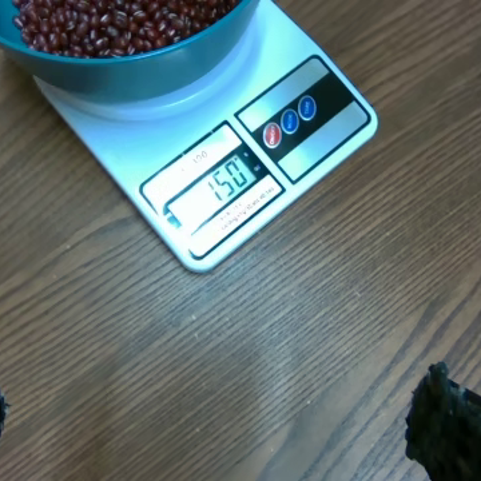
1. How wide is the display located at (231, 178) from the gripper's point of view (cm)?
2.0
